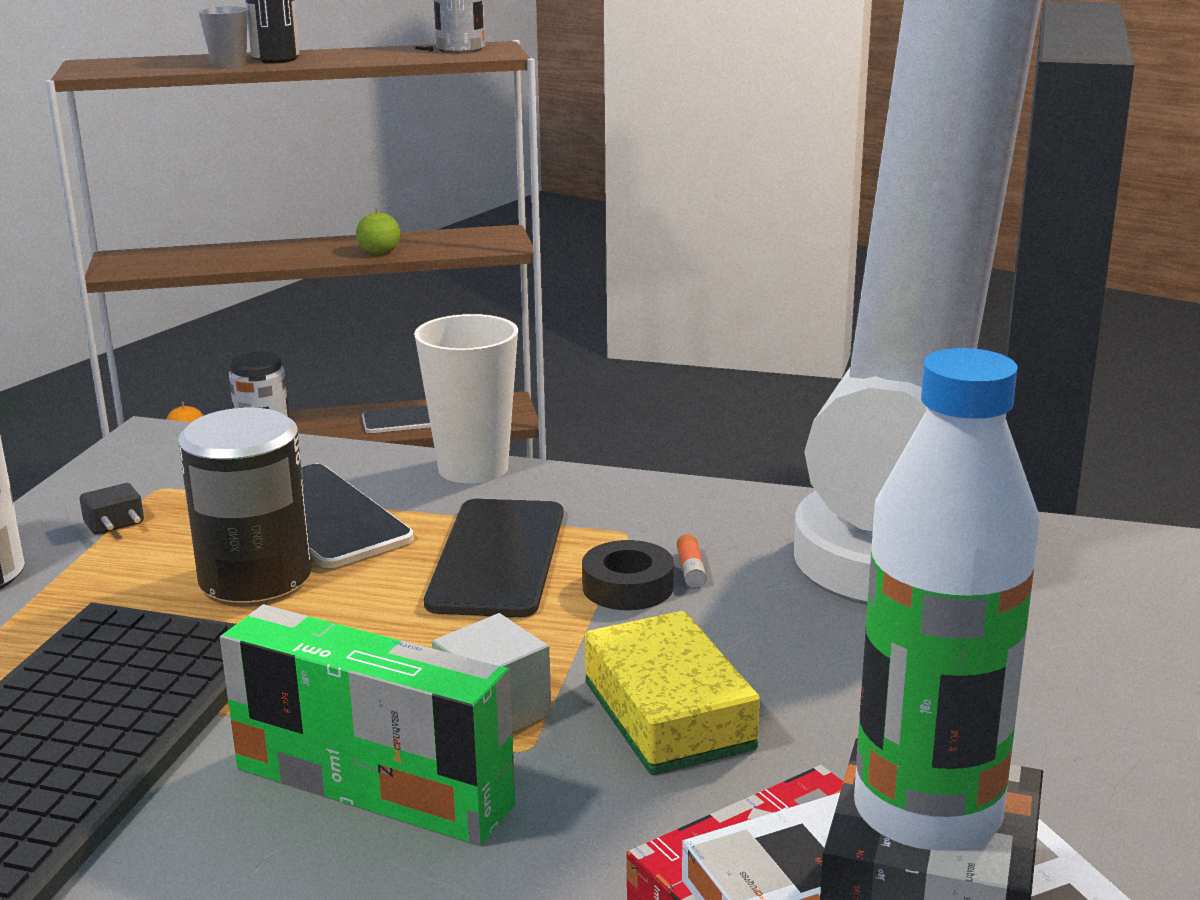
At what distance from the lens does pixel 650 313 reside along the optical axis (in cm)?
352.0

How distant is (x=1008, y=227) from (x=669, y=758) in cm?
357.1

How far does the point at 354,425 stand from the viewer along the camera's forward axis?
97.74 inches

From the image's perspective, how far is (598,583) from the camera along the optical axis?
971 millimetres

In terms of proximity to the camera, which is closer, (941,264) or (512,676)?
(512,676)

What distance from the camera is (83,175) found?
91.51 inches

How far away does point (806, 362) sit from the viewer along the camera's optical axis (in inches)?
136.51

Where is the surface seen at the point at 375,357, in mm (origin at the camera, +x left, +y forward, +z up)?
(533, 3627, 220)

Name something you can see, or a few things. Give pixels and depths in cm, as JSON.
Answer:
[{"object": "cup", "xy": [469, 393], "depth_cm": 110.6}, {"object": "box", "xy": [372, 721], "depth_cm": 76.3}]

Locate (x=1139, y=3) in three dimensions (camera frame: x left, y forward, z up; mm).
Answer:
(-1322, 3741, 1094)

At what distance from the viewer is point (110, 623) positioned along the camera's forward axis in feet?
3.058

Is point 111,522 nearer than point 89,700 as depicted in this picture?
No

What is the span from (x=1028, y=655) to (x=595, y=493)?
1.136 ft

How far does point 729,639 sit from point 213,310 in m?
3.219

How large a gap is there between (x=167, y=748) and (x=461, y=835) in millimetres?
175

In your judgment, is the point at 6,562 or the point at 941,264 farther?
the point at 6,562

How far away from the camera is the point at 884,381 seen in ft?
3.065

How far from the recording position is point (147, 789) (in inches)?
31.61
